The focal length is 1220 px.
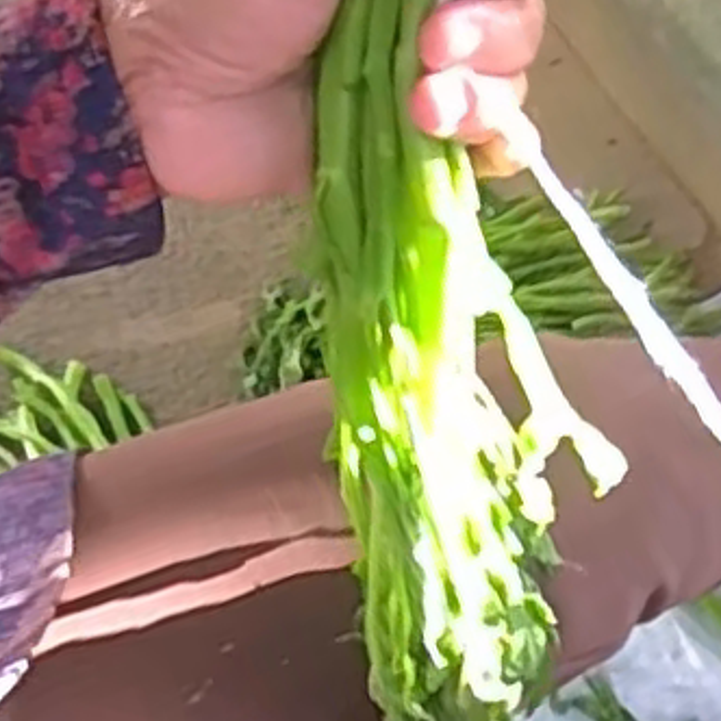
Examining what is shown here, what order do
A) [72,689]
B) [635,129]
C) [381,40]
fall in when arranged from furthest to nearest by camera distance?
1. [635,129]
2. [72,689]
3. [381,40]

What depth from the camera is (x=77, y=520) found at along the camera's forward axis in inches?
17.97

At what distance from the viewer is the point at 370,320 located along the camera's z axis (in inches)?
12.18

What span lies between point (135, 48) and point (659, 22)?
782 millimetres

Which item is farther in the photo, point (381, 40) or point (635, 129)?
point (635, 129)

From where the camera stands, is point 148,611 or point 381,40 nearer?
point 381,40

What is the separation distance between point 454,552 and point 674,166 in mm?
749

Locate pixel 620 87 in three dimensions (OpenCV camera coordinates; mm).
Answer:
(235, -246, 1075)

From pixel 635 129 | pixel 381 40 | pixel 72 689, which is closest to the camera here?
pixel 381 40

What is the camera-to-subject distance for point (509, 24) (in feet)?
0.922

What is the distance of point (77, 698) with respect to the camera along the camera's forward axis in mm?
433

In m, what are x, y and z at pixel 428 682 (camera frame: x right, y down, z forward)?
(0.022, 0.098, 0.386)

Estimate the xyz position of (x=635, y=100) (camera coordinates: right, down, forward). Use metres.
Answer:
(0.244, -0.230, 1.056)

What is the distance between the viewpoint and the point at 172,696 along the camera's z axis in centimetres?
43.8

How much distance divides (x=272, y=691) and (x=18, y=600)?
0.092 m

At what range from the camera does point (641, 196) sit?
1.063 m

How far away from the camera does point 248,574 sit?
0.452 m

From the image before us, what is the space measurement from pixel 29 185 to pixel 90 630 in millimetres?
187

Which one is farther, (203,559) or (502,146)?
(203,559)

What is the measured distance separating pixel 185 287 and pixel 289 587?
63.5cm

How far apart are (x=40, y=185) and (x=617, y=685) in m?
0.623

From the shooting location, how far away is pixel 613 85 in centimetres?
108.5

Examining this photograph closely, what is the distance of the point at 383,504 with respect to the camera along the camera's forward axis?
0.349m
